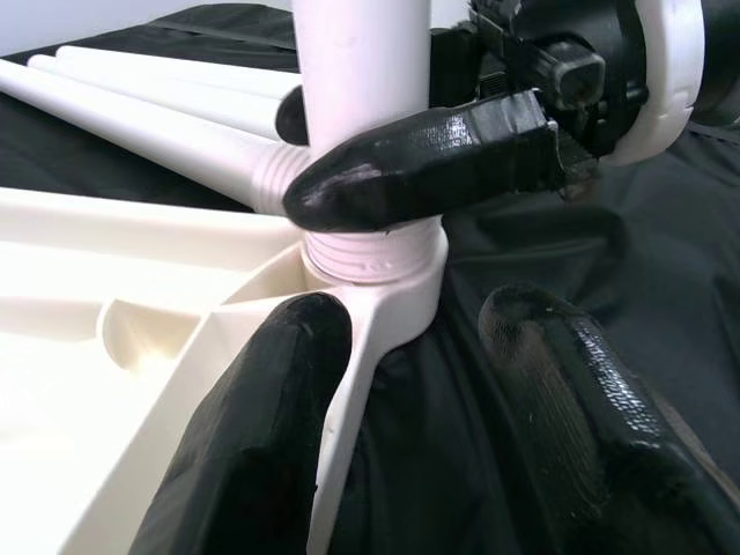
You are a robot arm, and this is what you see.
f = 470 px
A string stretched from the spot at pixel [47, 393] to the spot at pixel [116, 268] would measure 68 millimetres.
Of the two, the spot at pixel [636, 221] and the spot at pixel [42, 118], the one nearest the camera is the spot at pixel [636, 221].
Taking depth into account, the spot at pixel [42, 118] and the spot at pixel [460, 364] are 374 millimetres apart.
